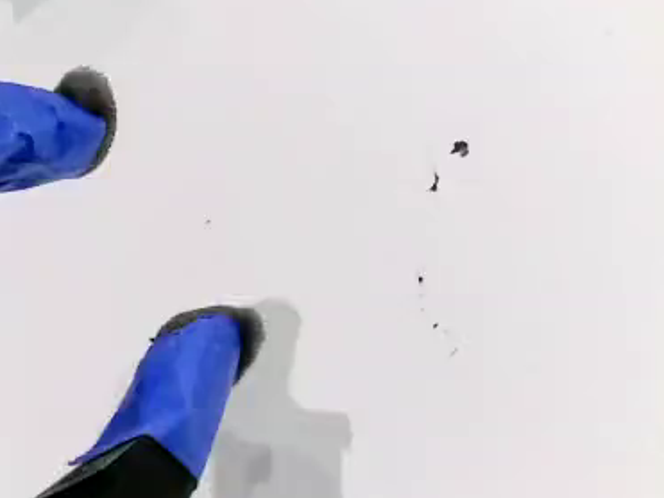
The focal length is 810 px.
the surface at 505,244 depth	13.1 cm.
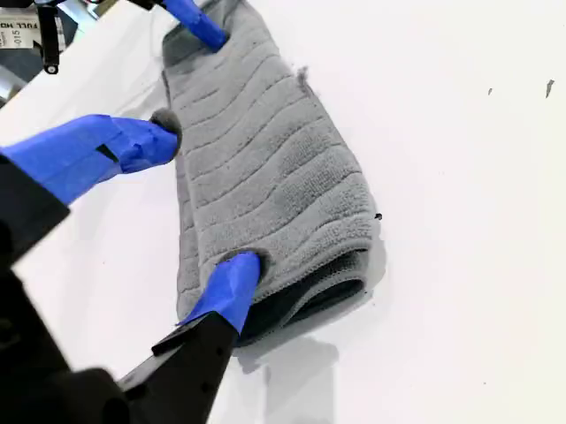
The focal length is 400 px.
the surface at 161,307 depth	20.6 cm.
